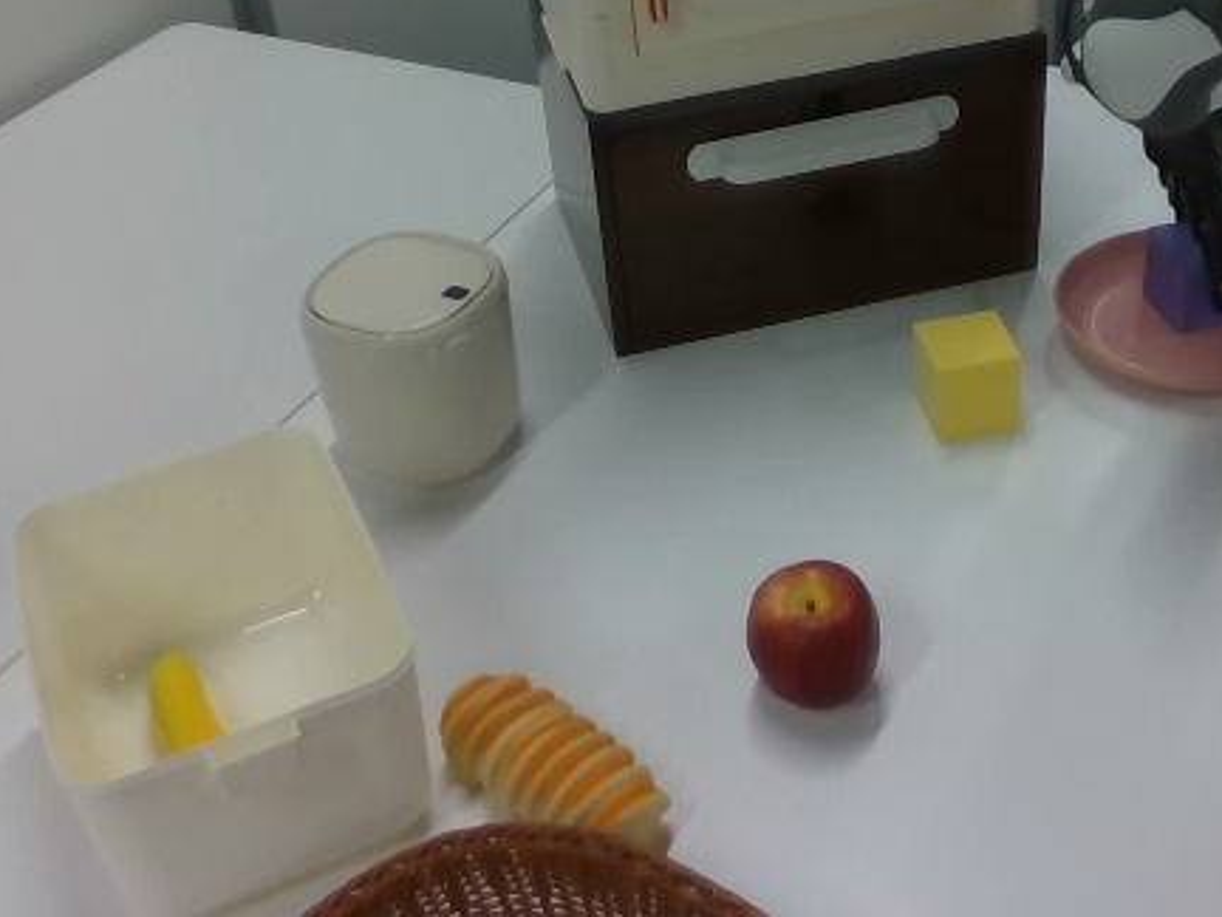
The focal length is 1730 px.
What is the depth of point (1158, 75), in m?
1.01
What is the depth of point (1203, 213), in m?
1.23
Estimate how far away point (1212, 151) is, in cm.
119.1
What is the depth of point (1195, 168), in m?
1.20
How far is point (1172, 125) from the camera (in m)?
1.04
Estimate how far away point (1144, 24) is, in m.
1.01
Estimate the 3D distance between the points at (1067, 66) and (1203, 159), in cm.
11.5
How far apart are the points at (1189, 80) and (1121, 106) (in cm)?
5.7
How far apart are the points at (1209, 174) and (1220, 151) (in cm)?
1.9
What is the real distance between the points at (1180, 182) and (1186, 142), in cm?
7.7
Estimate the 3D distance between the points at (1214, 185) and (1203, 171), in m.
0.01
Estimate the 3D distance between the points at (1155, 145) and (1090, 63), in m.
0.18
